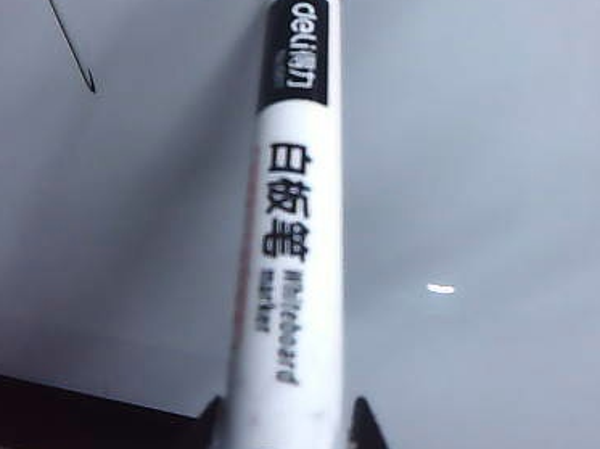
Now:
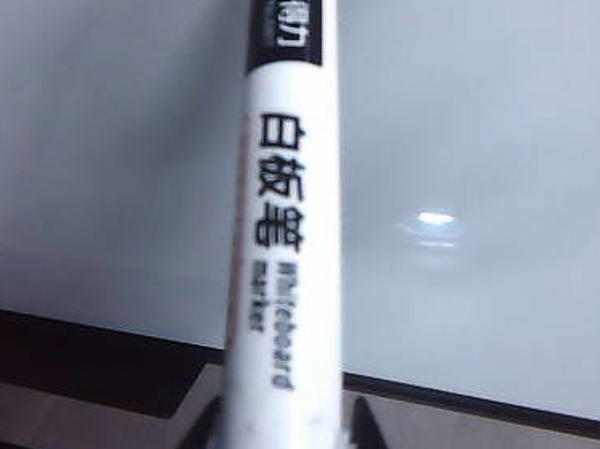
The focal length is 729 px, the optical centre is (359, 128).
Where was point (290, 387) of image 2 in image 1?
moved
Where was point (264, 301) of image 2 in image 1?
moved
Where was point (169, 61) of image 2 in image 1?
[220, 178]
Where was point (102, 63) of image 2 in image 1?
[160, 177]
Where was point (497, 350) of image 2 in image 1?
[504, 436]
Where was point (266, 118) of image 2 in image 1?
moved
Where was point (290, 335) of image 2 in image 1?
moved
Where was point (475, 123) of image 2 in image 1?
[486, 240]
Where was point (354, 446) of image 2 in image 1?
on the gripper
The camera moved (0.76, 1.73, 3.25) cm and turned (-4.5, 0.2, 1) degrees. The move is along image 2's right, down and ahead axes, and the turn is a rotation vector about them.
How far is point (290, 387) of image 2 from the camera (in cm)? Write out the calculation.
Same point in image 1: it moved, so can't triangulate
Depth by eye: about 8.7 cm
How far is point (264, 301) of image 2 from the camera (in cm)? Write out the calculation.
Same point in image 1: it moved, so can't triangulate
Depth by eye: about 9.2 cm
